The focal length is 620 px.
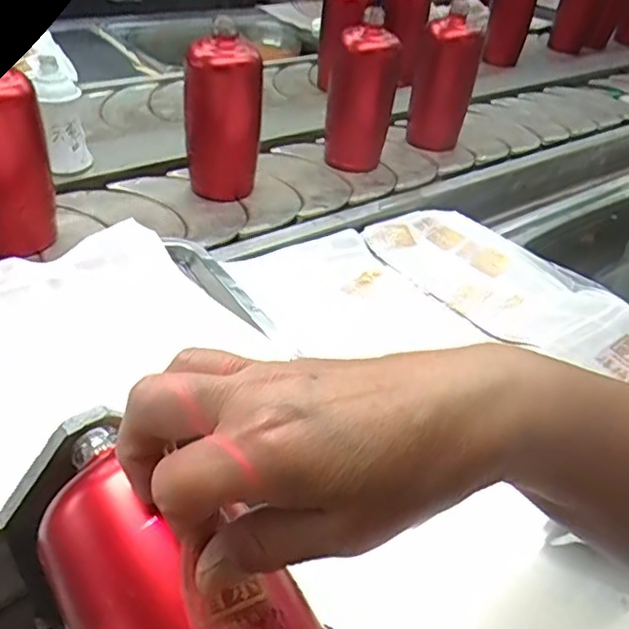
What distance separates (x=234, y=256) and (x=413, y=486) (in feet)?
1.49

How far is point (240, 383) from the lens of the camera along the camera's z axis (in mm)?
215

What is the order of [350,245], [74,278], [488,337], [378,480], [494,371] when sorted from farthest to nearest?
[350,245]
[488,337]
[74,278]
[494,371]
[378,480]

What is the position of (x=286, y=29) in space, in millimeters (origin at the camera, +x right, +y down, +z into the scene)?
(-72, -719, 1558)

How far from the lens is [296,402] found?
0.20 m

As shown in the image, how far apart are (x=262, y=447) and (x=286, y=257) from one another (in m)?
0.45

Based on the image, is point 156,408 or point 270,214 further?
point 270,214

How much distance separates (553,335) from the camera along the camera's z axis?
0.56 m

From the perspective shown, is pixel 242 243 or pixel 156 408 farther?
pixel 242 243

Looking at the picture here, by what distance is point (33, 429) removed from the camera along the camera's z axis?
39.5cm

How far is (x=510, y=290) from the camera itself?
65.4cm

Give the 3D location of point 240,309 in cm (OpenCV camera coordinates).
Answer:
(-5.9, -0.4, 49.6)

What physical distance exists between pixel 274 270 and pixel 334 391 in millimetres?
426

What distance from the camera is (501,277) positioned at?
0.67m

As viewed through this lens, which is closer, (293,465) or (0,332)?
(293,465)

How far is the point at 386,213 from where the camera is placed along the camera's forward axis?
73.1 centimetres

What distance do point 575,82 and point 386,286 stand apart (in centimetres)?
101.7

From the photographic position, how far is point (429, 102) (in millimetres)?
912

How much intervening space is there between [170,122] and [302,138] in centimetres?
20.1

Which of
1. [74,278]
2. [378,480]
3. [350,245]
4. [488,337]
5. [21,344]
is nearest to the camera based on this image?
[378,480]

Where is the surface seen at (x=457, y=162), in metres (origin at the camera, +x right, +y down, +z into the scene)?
(0.205, -0.217, 0.885)

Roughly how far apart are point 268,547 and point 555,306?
18.90 inches

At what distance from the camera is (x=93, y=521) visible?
0.25 metres
